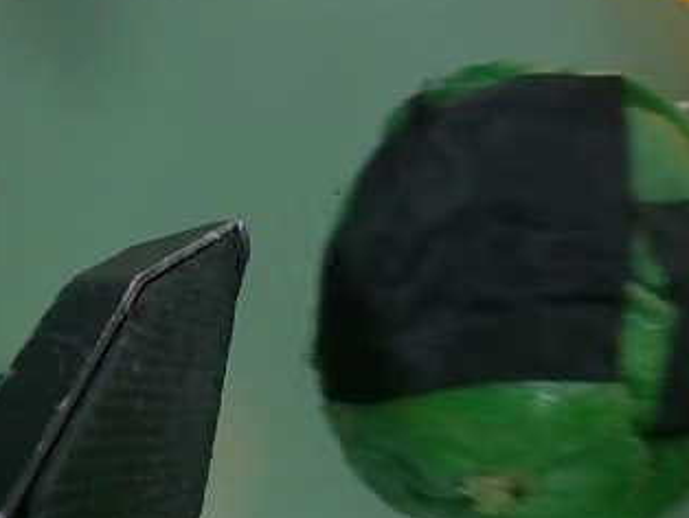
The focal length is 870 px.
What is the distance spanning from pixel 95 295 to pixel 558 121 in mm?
54

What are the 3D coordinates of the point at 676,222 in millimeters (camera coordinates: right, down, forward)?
(37, -4, 94)

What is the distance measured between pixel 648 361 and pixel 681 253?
0.042 feet

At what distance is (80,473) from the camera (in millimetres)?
67

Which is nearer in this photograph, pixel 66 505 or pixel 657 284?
pixel 66 505

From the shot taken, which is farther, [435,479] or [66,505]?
[435,479]

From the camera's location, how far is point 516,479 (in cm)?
9.1

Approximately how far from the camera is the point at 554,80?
105 millimetres

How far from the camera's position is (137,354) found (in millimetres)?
75

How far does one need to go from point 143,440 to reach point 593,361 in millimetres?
44

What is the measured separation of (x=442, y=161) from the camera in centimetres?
10.4

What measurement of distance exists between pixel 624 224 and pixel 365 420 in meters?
0.04

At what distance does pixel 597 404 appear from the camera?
0.09 metres

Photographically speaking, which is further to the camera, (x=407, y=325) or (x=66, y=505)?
(x=407, y=325)

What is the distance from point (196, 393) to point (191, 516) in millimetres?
11

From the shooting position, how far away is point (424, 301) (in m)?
0.10

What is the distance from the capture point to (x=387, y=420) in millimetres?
97

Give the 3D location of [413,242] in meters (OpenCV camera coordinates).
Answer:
(0.008, -0.002, 0.100)

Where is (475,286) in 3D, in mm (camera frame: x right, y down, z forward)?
(14, 3, 95)

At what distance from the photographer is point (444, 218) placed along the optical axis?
0.10 m
